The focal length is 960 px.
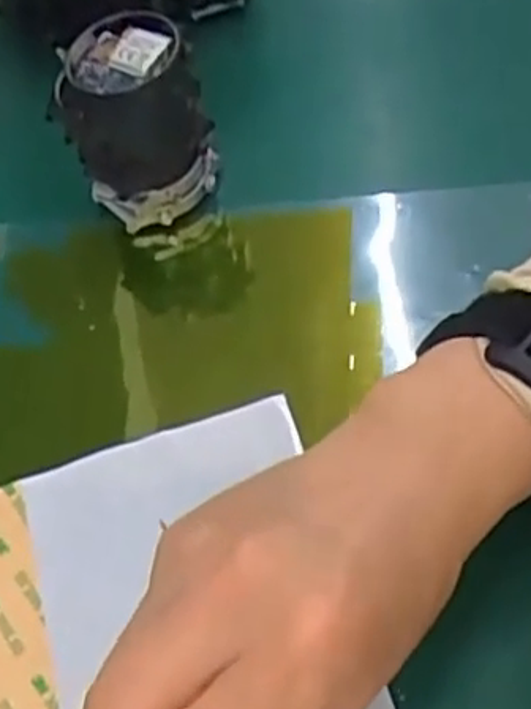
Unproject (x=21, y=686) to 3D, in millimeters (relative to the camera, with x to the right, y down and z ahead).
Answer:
(-80, 108, 306)

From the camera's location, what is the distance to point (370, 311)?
0.365 m

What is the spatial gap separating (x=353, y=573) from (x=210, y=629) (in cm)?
3.5

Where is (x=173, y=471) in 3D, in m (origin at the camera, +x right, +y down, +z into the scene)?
(-0.033, 0.042, 0.342)

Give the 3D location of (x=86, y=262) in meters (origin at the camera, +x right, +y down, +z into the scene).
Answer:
(-0.075, -0.038, 0.411)

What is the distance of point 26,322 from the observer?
1.280 feet

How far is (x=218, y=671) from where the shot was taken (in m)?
0.203

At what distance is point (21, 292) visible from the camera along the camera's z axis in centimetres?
40.1

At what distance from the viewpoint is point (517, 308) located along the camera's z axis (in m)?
0.279

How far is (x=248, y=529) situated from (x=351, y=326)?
0.515 feet

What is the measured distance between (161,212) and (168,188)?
0.043ft

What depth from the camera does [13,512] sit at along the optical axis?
0.343m

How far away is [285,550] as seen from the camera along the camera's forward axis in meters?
0.213

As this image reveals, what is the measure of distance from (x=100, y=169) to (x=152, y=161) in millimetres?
23

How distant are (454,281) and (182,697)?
217mm

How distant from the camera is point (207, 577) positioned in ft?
0.689

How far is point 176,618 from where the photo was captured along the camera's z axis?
0.210 metres
